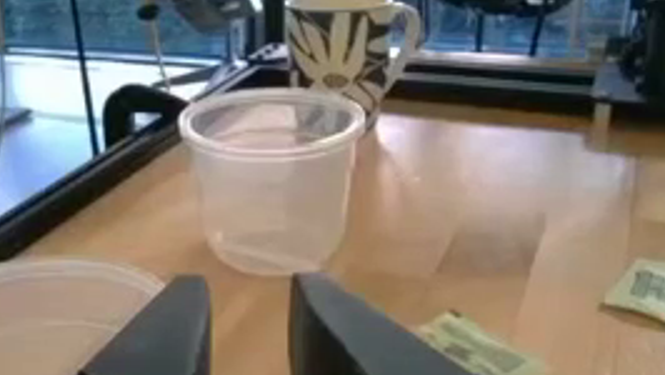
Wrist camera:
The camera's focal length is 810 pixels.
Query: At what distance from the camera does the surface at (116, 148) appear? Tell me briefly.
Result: Roughly 614 mm.
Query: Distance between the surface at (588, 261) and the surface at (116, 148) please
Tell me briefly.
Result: Close to 337 mm.
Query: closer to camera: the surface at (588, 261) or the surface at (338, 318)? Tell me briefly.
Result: The surface at (338, 318), it seems.
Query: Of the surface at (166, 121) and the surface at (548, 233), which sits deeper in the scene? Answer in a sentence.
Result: It would be the surface at (166, 121).
